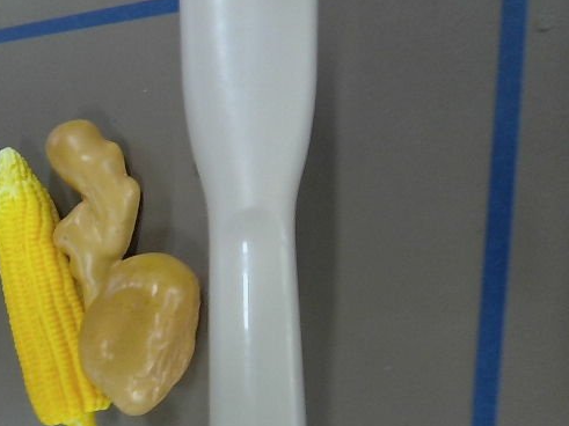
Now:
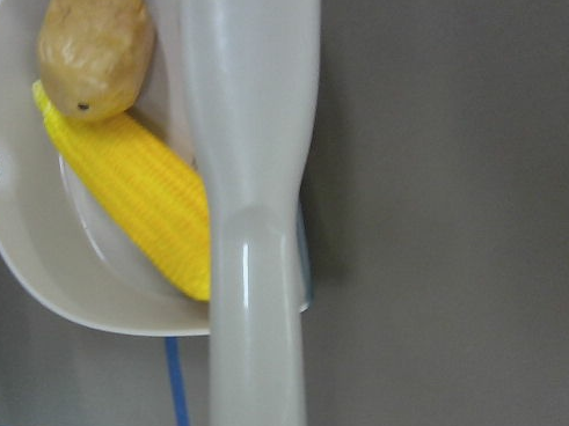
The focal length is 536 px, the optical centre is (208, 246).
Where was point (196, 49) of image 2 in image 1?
moved
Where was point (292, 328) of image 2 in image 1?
moved
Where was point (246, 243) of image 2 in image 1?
moved
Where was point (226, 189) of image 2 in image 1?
moved
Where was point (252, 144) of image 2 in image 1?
moved
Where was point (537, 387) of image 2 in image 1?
out of view
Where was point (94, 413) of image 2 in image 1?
out of view
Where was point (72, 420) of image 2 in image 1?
out of view
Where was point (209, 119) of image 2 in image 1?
moved
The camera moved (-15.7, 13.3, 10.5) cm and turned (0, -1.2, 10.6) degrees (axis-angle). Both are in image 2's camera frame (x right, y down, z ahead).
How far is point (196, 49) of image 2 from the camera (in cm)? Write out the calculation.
In image 1: it moved, so can't triangulate
Depth by eye ~ 14.2 cm
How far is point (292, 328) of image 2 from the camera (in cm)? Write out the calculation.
In image 1: it moved, so can't triangulate
Depth by eye ~ 13.3 cm
